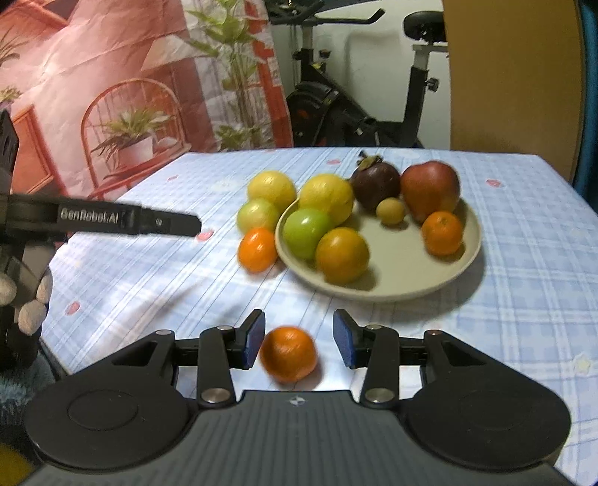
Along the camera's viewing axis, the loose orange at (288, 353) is 13.6 centimeters out.
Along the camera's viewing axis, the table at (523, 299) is 17.3 centimeters out.
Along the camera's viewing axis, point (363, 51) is 113.1 centimeters out.
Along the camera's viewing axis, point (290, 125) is 138.8 centimeters out.
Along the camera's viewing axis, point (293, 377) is 13.9 centimeters out.
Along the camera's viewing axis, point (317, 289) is 23.6 centimeters out.
